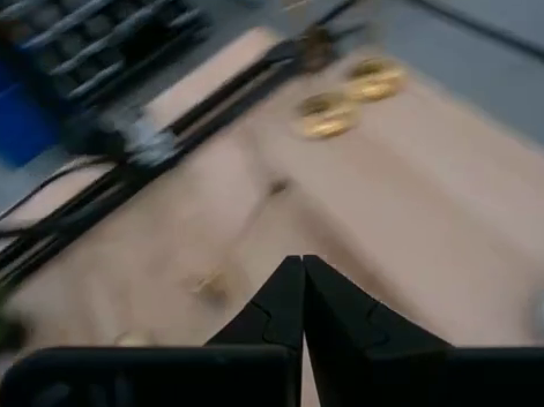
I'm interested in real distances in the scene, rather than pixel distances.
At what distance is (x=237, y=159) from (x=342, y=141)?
0.869 feet

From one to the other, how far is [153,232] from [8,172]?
2.018 meters

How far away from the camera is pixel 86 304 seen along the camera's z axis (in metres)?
0.588

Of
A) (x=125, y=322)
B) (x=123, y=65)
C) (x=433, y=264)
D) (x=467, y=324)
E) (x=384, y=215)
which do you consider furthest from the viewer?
(x=123, y=65)

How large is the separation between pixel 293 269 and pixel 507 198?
32.8cm

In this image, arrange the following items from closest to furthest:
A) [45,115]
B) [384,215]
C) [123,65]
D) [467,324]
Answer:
[467,324] < [384,215] < [45,115] < [123,65]

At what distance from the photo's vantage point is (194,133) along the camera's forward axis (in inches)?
27.08

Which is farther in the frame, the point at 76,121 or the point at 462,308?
the point at 76,121

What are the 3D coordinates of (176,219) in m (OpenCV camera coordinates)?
(-0.161, 0.027, 0.623)

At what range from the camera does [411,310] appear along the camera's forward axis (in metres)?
0.319

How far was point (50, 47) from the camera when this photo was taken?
1.906m

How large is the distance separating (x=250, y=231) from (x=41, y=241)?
0.390m

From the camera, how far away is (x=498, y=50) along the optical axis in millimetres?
1677

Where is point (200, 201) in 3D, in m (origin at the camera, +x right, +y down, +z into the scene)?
(-0.121, -0.004, 0.627)

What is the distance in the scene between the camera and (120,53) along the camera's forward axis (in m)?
2.102

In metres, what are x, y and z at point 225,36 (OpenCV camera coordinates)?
(-0.281, -1.015, 2.260)

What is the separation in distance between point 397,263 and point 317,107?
0.209 metres

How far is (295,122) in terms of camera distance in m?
0.459

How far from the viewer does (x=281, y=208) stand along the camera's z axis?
579 mm

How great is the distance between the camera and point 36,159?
2.102 metres

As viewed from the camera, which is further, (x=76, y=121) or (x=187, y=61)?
(x=187, y=61)

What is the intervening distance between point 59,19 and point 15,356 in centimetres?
186.3

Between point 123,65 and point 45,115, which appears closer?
point 45,115
